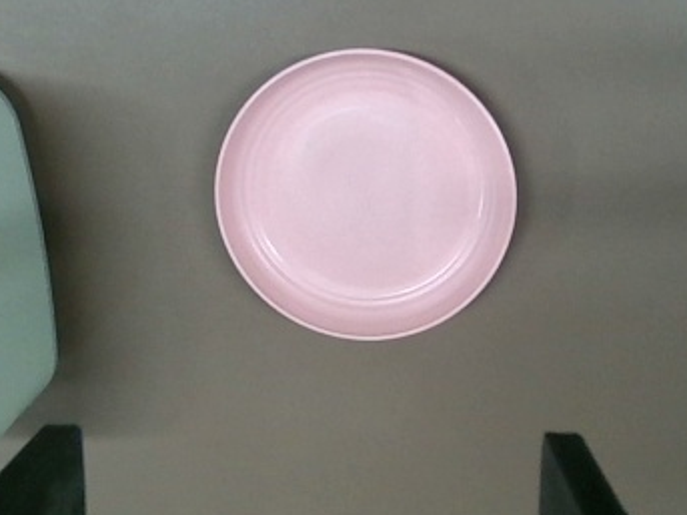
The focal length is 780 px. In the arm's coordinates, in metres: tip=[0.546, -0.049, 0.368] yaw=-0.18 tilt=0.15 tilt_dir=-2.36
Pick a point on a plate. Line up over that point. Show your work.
Plate: at (367, 181)
Going straight down, the gripper lands at: (394, 157)
Gap right in the image ≈ -0.019 m
Gap up in the image ≈ -0.016 m
Image right, in the arm's axes = (cos(yaw), sin(yaw)) = (cos(-0.18), sin(-0.18)) = (0.984, -0.179)
Image up, in the arm's axes = (-sin(yaw), cos(yaw)) = (0.179, 0.984)
Move = gap right × image right + gap up × image up = -0.019 × (0.984, -0.179) + (-0.016) × (0.179, 0.984) = (-0.022, -0.012) m
New position = tip + move = (0.546, -0.049) + (-0.022, -0.012) = (0.524, -0.061) m
Length of the move = √((-0.022)² + (-0.012)²) = 0.025 m
Already lined up (within 0.02 m)? 0.025 ≥ 0.02, so no
